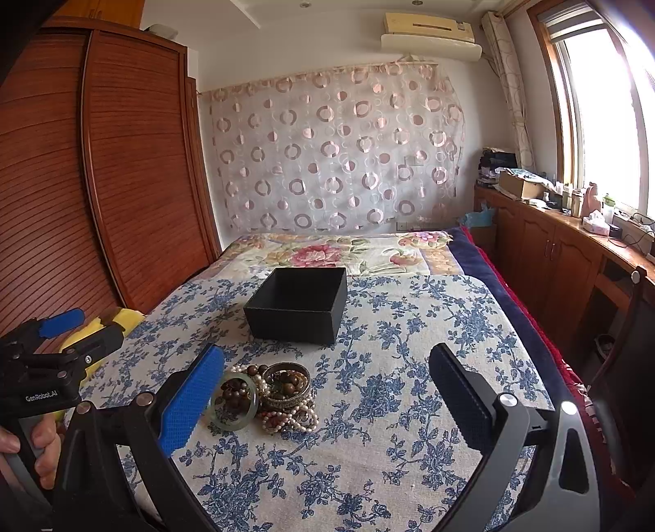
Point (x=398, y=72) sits 60.8 inches from the camera.
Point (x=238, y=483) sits 6.6 inches from the camera.
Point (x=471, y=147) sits 68.9 inches from the camera.
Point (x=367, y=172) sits 79.5 inches from the camera.
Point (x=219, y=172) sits 84.2 inches from the camera.
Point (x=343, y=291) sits 15.6 inches from the camera.
